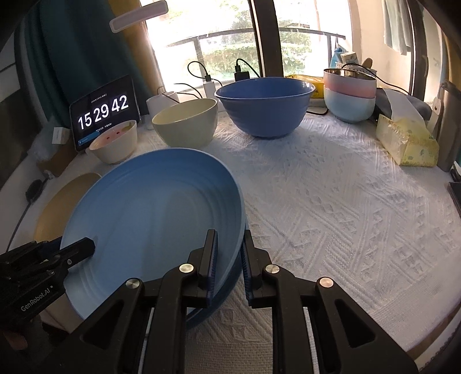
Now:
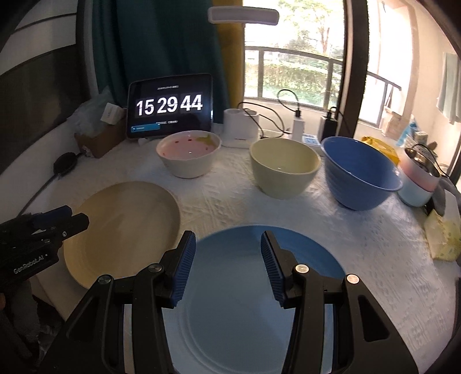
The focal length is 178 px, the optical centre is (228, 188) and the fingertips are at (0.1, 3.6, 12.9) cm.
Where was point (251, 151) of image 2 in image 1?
[153, 118]
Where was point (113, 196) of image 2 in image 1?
[66, 197]
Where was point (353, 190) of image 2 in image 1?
[253, 114]
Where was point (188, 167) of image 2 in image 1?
[111, 151]
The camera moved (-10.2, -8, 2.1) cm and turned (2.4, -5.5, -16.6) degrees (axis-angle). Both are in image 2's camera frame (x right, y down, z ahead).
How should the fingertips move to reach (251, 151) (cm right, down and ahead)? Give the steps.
Same point in image 1: (153, 118)
Lens distortion: too large to triangulate
Depth ≈ 27.5 cm
Right of the camera ≈ 3.7 cm
Down from the camera ≈ -5.8 cm
From the fingertips = (right, down, depth) - fingertips = (3.7, -5.8, 27.5) - (0.1, 3.6, 12.9) = (3.6, -9.4, 14.6) cm
Between the fingers? no
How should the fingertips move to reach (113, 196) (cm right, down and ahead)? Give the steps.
Same point in image 1: (66, 197)
Lens distortion: too large to triangulate
Depth ≈ 26.3 cm
Right of the camera ≈ -19.8 cm
Down from the camera ≈ 1.6 cm
From the fingertips = (right, down, depth) - fingertips = (-19.8, 1.6, 26.3) - (0.1, 3.6, 12.9) = (-19.9, -2.0, 13.4) cm
Between the fingers? no
